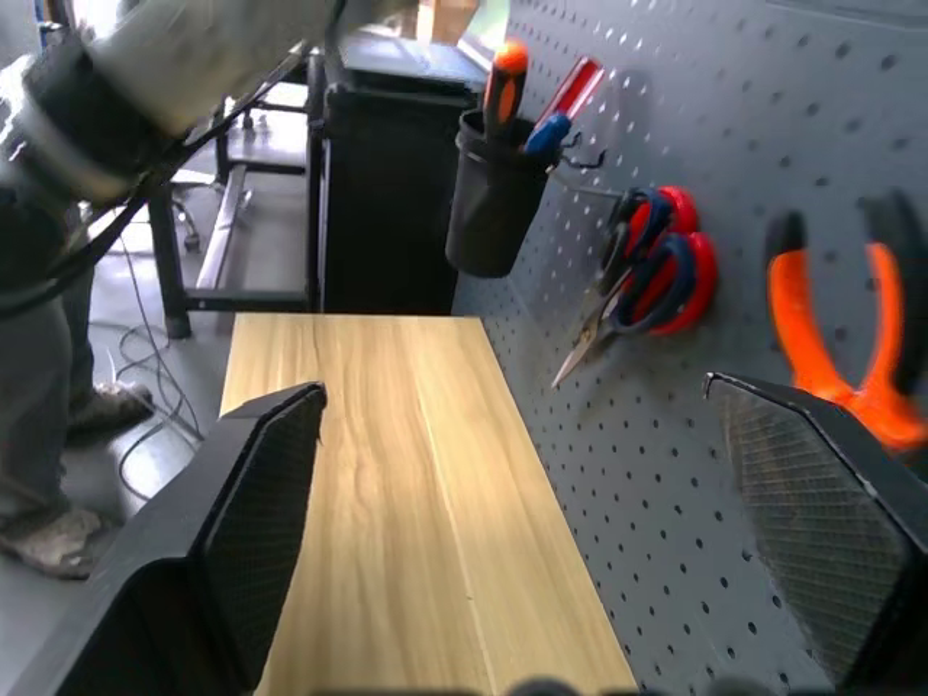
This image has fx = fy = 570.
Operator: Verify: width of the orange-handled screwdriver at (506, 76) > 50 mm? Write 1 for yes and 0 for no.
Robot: 0
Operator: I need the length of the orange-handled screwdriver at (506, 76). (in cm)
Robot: It's 6.1 cm long.
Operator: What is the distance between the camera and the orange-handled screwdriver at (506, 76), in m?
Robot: Looks like 0.360 m.
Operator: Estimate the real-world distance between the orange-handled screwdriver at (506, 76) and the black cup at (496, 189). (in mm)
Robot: Approximately 81 mm.
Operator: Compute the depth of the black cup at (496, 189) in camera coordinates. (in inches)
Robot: It's 16.5 in away.
